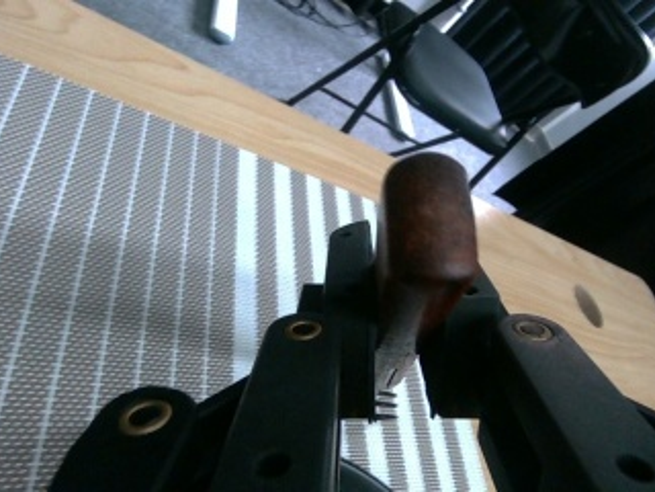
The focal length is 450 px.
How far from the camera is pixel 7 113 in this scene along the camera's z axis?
0.186m

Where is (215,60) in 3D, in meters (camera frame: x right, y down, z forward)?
(-0.310, -0.519, 1.257)

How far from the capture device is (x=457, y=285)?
6.2 cm

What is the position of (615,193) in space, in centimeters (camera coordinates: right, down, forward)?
(93.9, -17.0, 139.5)

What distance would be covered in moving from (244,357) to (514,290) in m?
0.264

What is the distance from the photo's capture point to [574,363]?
2.47 inches

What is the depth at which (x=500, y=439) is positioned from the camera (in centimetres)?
7.1

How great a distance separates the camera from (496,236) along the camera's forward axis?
402mm

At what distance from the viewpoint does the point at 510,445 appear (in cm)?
6.7

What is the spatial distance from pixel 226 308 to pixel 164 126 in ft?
0.335

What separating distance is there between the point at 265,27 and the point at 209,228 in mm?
1473

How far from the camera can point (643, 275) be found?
1.340 meters

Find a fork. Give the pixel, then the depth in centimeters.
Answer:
[424,224], 6.3 centimeters

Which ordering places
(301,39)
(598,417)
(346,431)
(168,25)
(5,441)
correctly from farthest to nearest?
(301,39), (168,25), (346,431), (5,441), (598,417)

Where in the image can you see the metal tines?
(387, 402)

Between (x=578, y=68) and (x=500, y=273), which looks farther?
(x=578, y=68)

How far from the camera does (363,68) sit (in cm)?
173.0

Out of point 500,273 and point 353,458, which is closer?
point 353,458

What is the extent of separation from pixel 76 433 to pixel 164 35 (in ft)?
4.121
